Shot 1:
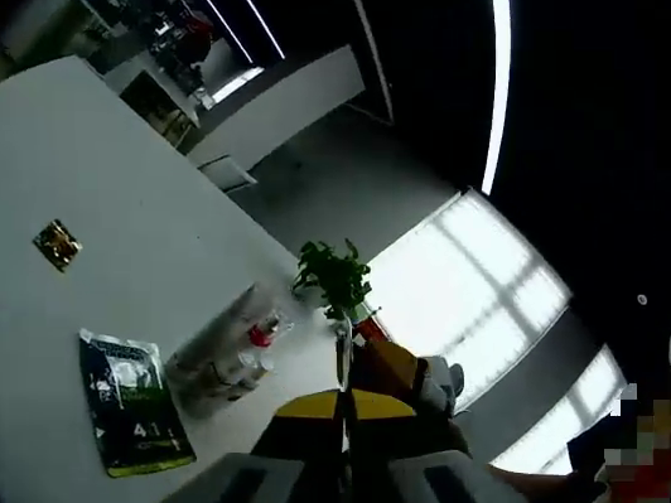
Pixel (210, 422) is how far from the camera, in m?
0.27
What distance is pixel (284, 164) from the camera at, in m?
3.61
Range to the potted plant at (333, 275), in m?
1.10
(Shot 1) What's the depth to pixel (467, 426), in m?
1.79
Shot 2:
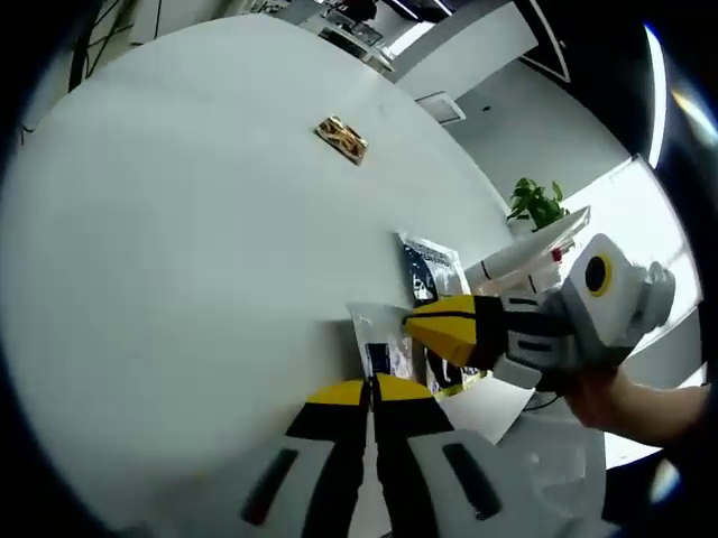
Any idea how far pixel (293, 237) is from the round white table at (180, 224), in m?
0.07
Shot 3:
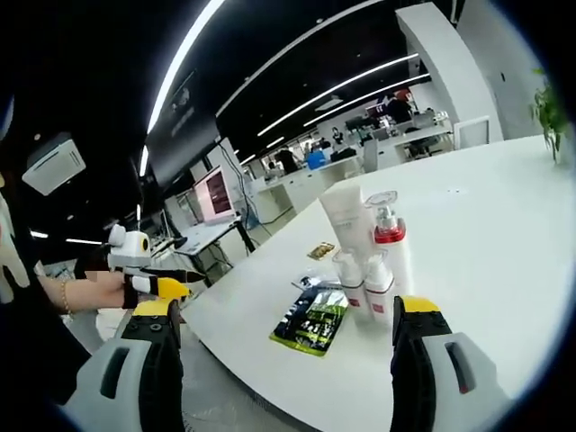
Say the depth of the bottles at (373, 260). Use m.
0.18
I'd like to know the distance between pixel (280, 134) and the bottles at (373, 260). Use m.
5.62
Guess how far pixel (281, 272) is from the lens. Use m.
0.49
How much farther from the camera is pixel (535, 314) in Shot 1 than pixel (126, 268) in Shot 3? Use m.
1.80
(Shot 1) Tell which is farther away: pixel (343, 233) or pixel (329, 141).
pixel (329, 141)
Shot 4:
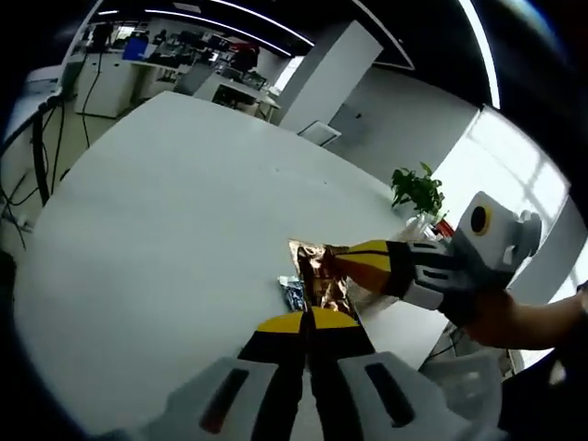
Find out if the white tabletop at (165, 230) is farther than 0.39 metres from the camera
No.
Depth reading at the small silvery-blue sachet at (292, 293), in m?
0.25
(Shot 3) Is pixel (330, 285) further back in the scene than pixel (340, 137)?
No.
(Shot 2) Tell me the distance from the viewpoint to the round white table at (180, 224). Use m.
0.10
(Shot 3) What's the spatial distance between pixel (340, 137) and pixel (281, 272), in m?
5.45
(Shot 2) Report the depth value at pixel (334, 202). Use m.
0.18
